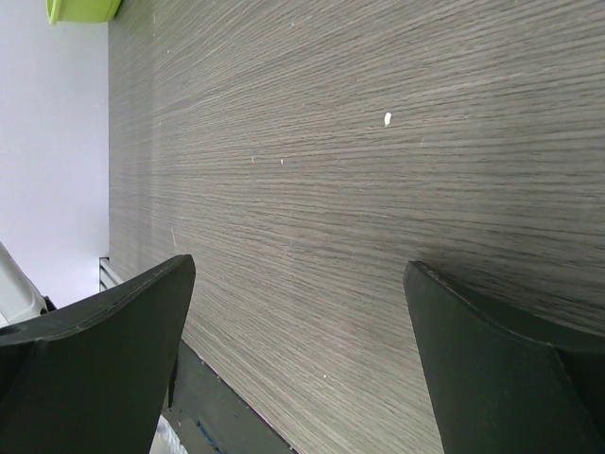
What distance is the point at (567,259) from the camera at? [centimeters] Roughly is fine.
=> About 11 centimetres
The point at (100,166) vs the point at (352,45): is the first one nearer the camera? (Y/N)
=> N
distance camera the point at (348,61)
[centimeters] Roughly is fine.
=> About 18 centimetres
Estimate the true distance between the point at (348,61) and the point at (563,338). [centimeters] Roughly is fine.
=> About 15 centimetres
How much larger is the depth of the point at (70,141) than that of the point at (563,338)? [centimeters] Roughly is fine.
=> About 55 centimetres
